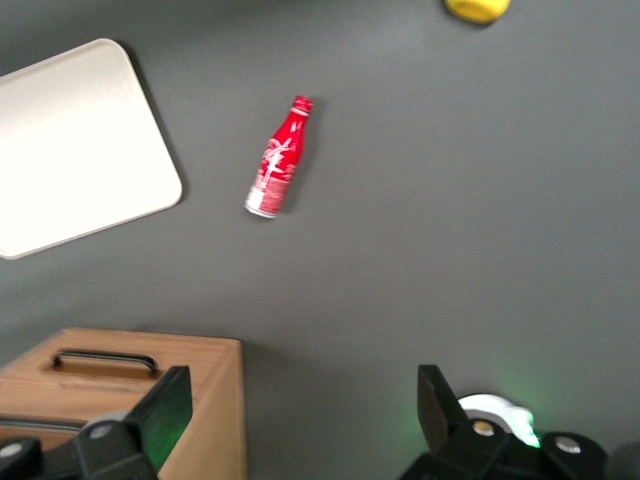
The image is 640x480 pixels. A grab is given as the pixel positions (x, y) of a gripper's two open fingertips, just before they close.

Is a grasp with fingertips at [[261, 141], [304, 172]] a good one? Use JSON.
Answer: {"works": true}

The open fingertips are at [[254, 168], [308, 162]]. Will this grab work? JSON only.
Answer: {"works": true}

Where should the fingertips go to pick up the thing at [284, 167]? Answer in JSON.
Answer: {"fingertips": [[262, 148], [303, 166]]}

